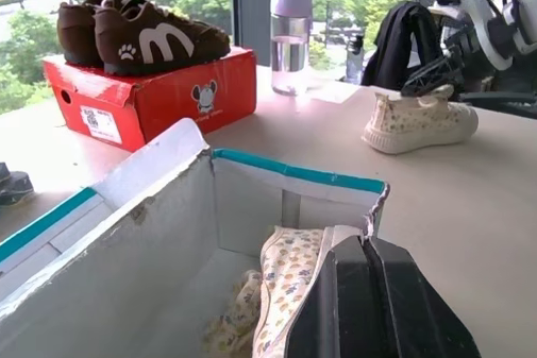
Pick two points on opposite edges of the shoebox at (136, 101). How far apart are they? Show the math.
Real size ≈ 23.9 cm
Edges: (59, 105), (255, 96)
Size in pixels = √((255 − 59)² + (105 − 96)²) = 196 px
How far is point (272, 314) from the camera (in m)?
0.207
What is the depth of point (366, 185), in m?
0.277
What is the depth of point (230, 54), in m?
0.527
